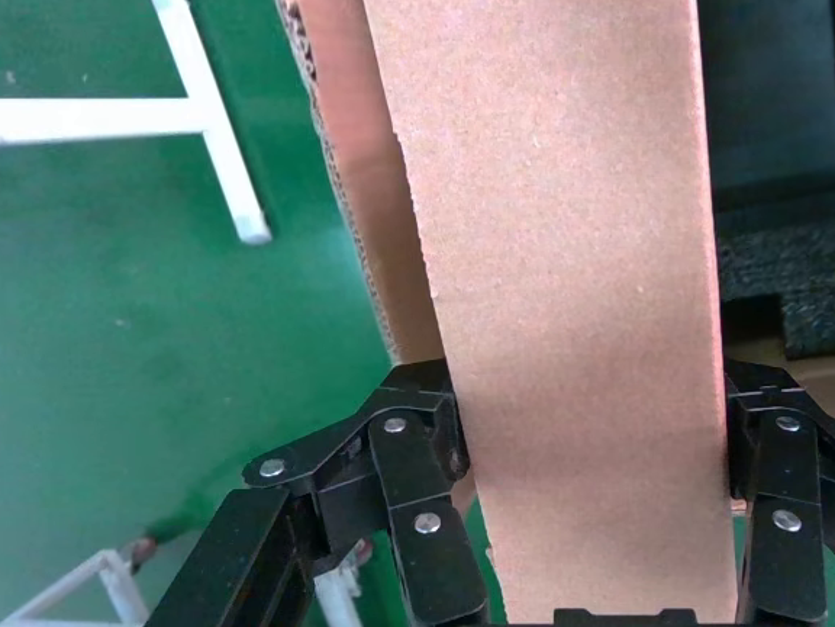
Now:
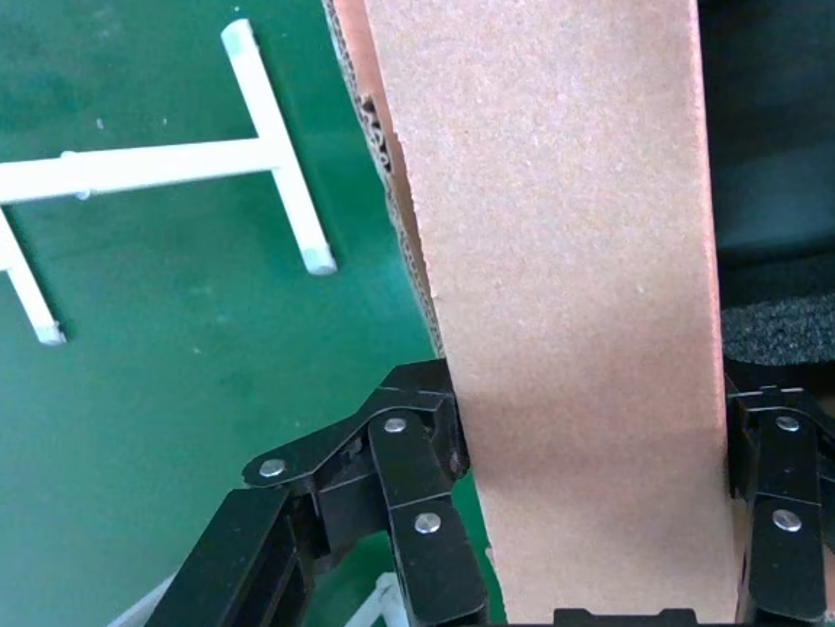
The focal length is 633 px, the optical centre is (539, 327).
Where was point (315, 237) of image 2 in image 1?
[248, 204]
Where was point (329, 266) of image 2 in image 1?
[264, 235]
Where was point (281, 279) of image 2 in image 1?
[211, 248]
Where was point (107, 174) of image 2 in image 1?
[18, 125]
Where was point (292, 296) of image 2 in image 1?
[222, 267]
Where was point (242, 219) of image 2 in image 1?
[169, 184]
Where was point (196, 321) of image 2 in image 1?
[119, 291]
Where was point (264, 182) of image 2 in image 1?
[193, 144]
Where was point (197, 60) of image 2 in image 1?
[121, 11]
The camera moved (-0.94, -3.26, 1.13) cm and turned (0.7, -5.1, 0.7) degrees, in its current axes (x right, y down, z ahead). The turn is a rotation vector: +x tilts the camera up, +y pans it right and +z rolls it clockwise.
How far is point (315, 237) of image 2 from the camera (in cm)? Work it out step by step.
In image 1: (248, 204)
Lens distortion: small
Without the rotation = (248, 204) rotated by (-0.7, 5.1, -0.7) degrees = (313, 219)
Shift in y = 219 - 237 = -18 px
Pixels from centre = 219 - 327 = -108 px
Depth = (focal length * move down - pixels from centre * move ahead) / shift = (633 * (-3.26) - (-108) * 1.13) / (-18) = (-2063.58 - (-122.04)) / (-18) = -1941.54 / (-18) = 107.9 cm
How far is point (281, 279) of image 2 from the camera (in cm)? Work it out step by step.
In image 1: (211, 248)
Lens distortion: small
Without the rotation = (211, 248) rotated by (-0.7, 5.1, -0.7) degrees = (279, 262)
Shift in y = 262 - 279 = -17 px
Pixels from centre = 262 - 327 = -65 px
Depth = (focal length * move down - pixels from centre * move ahead) / shift = (633 * (-3.26) - (-65) * 1.13) / (-17) = (-2063.58 - (-73.45)) / (-17) = -1990.13 / (-17) = 117.1 cm
